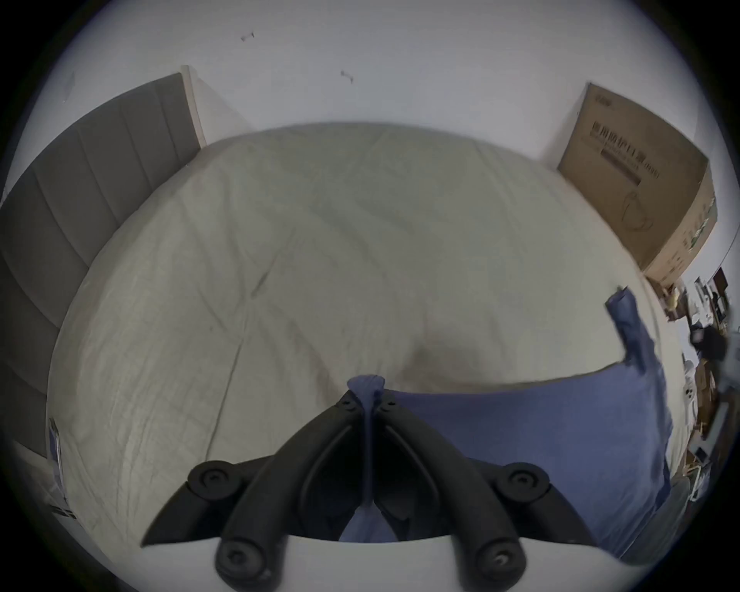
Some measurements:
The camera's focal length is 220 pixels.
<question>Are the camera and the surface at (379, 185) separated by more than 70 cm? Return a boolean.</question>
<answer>False</answer>
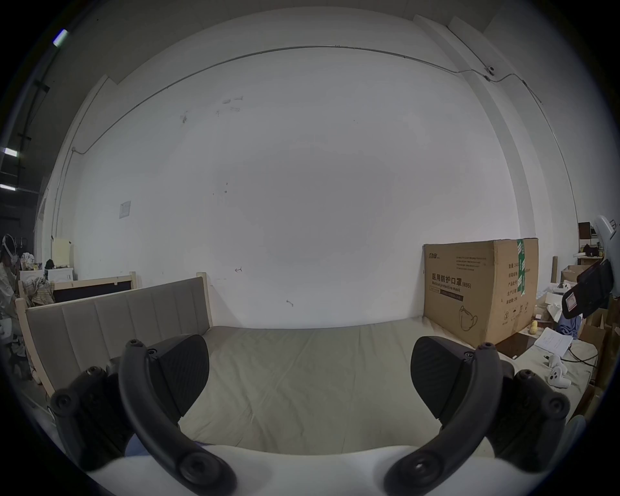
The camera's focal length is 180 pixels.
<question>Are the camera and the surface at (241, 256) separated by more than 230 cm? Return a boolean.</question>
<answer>False</answer>
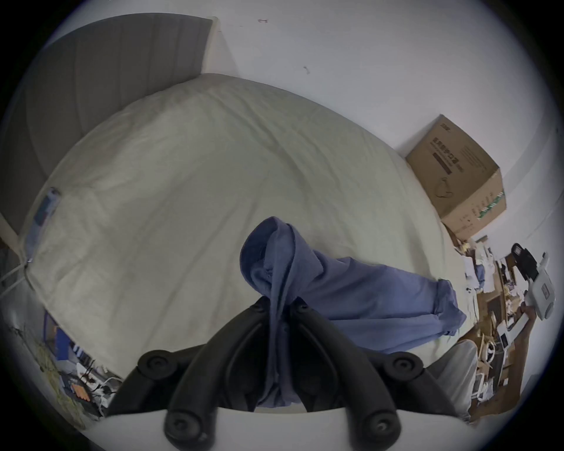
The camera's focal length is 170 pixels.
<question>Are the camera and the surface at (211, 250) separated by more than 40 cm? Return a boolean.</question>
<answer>False</answer>
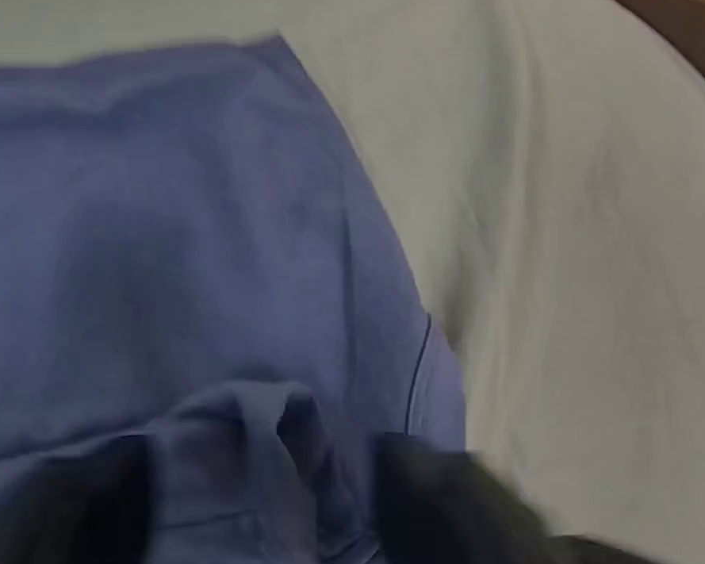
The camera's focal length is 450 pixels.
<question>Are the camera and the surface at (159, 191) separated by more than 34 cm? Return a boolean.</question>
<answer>False</answer>
